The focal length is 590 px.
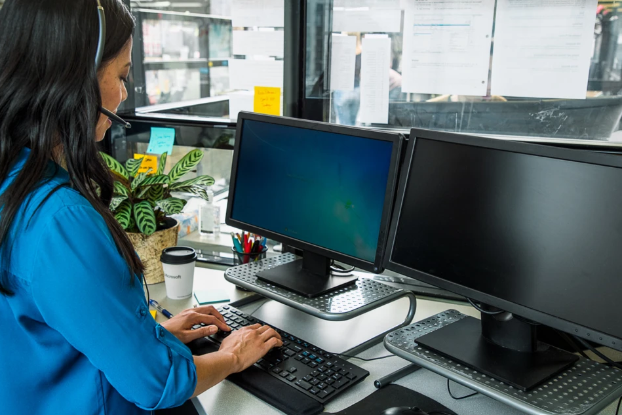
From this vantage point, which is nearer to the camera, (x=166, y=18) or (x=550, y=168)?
(x=550, y=168)

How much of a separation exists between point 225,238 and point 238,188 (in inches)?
18.3

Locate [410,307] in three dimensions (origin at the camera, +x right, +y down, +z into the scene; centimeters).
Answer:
(23, 23, 140)

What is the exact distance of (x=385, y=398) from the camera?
1.13 m

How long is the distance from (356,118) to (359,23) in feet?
0.85

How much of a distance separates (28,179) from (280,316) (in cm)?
79

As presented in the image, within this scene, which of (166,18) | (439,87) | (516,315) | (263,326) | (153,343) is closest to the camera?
(153,343)

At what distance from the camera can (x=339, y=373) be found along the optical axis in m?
1.17

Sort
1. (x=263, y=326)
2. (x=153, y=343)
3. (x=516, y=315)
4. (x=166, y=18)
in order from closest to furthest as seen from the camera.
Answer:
1. (x=153, y=343)
2. (x=516, y=315)
3. (x=263, y=326)
4. (x=166, y=18)

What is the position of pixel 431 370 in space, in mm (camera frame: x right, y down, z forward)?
(226, 305, 1115)

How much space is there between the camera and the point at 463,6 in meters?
1.53

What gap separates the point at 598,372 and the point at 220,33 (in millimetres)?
1398

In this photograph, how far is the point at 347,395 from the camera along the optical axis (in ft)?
3.74

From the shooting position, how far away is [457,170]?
1148mm

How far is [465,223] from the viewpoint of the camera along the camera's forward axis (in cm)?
114

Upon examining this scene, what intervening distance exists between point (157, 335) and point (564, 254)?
69cm

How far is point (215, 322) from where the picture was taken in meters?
1.32

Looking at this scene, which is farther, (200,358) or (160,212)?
(160,212)

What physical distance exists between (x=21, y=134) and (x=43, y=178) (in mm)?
77

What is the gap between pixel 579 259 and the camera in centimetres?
99

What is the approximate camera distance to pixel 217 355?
1133mm

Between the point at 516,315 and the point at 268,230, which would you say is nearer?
the point at 516,315

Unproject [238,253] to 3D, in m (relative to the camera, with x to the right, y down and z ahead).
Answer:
(-0.20, 0.13, 1.66)
